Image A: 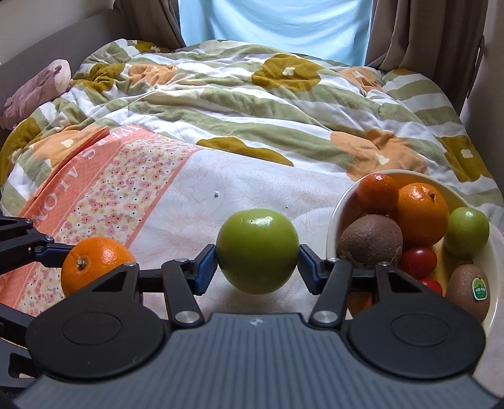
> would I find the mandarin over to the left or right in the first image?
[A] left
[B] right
[B]
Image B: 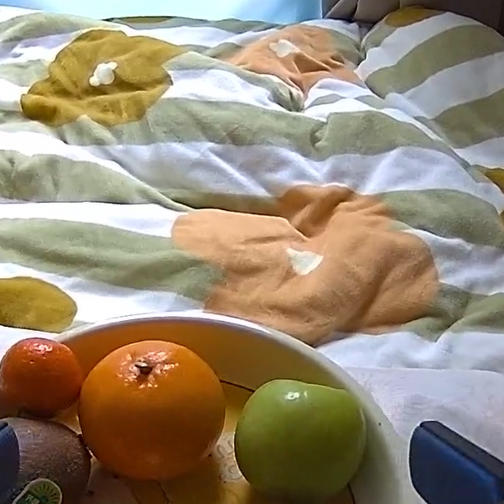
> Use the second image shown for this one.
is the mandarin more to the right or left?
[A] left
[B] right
[A]
